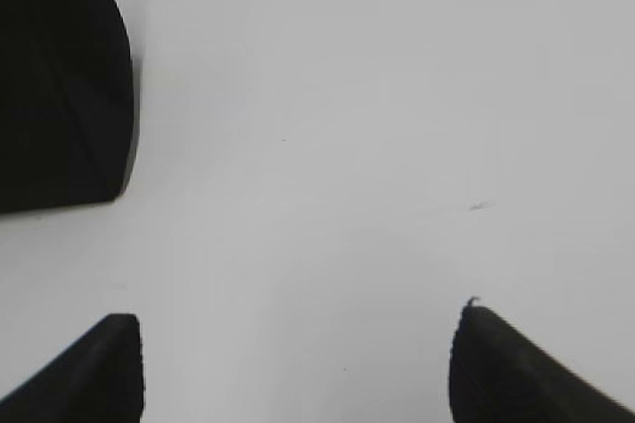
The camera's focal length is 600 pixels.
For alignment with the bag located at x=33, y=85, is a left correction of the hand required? yep
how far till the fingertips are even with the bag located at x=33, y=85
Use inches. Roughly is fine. 10 in
